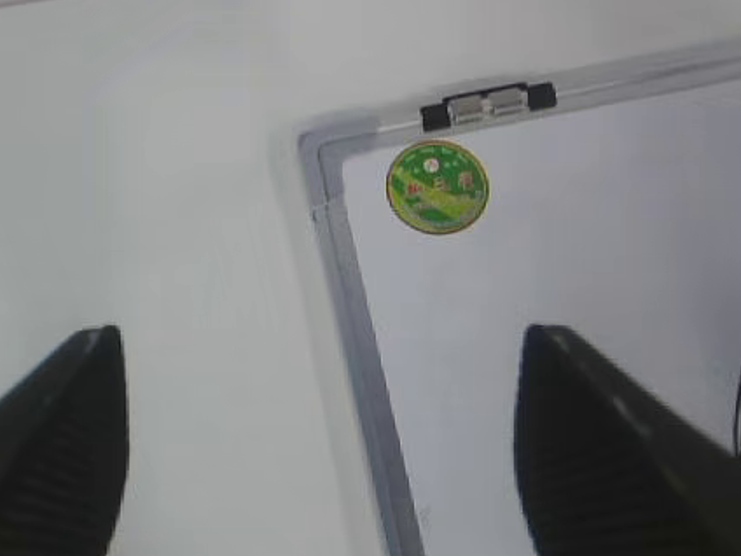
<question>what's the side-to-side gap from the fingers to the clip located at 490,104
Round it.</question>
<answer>4 inches to the right.</answer>
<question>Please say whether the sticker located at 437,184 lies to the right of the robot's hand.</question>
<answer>Yes.</answer>
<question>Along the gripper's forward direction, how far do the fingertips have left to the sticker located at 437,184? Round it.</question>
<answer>13 inches.</answer>
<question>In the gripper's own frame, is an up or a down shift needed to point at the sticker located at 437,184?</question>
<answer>Down.</answer>
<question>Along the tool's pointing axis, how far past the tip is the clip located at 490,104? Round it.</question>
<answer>14 inches.</answer>
